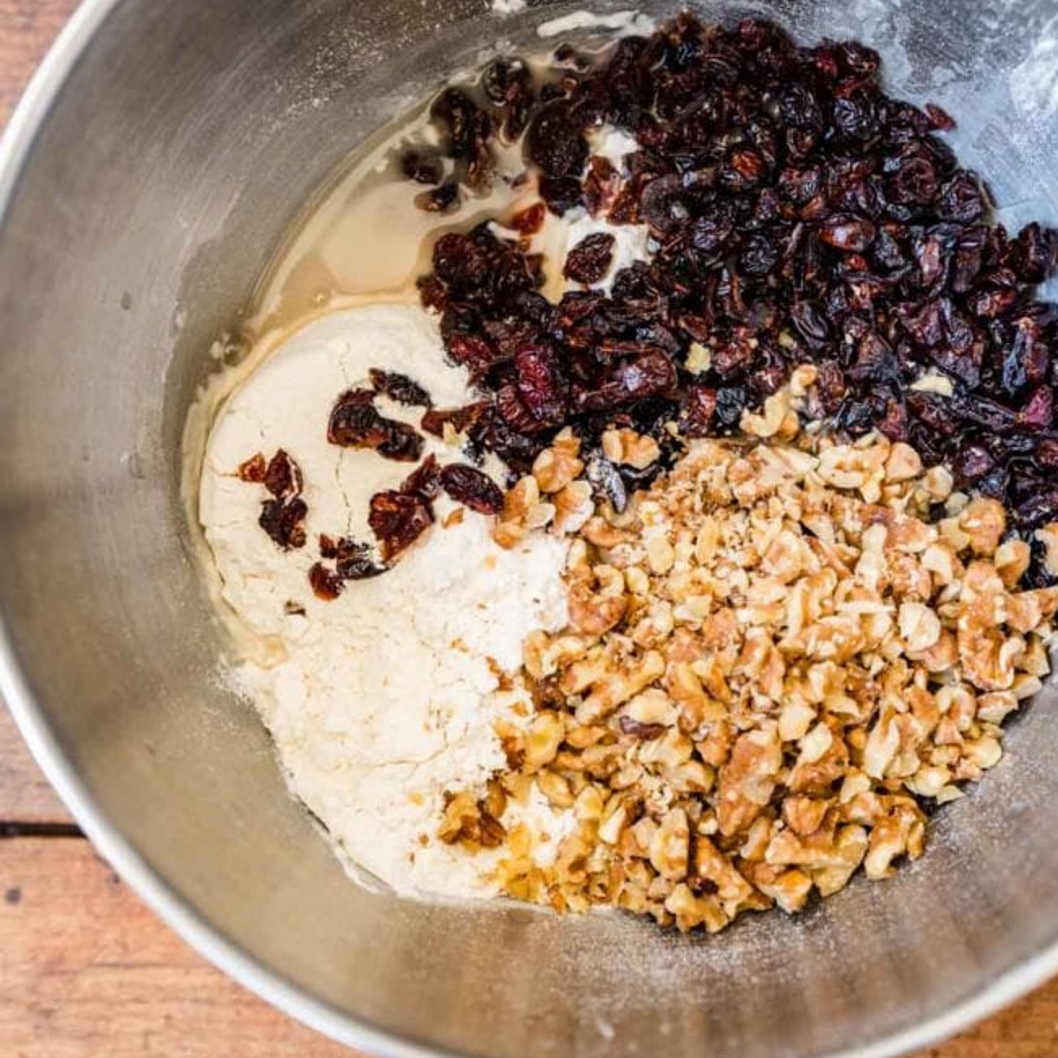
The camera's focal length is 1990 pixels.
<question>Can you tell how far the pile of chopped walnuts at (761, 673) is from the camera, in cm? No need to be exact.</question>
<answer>39</answer>
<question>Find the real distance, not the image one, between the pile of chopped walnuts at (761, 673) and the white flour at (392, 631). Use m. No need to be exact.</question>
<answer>0.07</answer>
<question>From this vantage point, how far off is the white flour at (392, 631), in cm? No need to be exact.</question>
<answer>39</answer>
